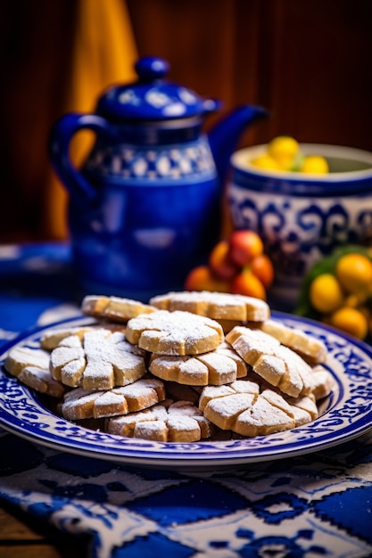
Q1. Find the true width of the teapot handle. (Unit: cm)
A1. 4.9 centimeters.

Q2. What's the actual width across the blue ceramic teapot (cm)?
A2. 19.3 centimeters.

Q3. What is the true 3D distance from the yellow citrus fruit located at (326, 293) to the blue ceramic teapot located at (145, 184) (cm)?
A3. 17.3 centimeters.

